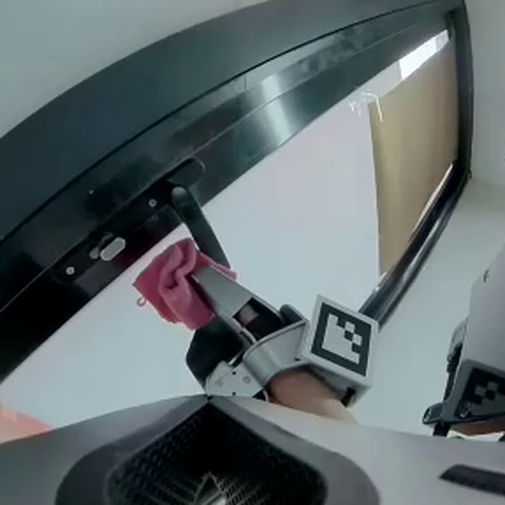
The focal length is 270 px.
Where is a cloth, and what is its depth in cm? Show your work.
Location: (171, 282)
Edge pixels: (160, 316), (207, 257)
Size in the image = √((207 - 160)² + (316 - 257)²) = 75 px
Actual size ≈ 8.5 cm
Distance = focal length × actual size / size in the image = 270 × 8.5 / 75 = 30.6 cm
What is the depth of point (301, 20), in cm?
28.2
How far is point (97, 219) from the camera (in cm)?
23.9
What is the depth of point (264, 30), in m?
0.261
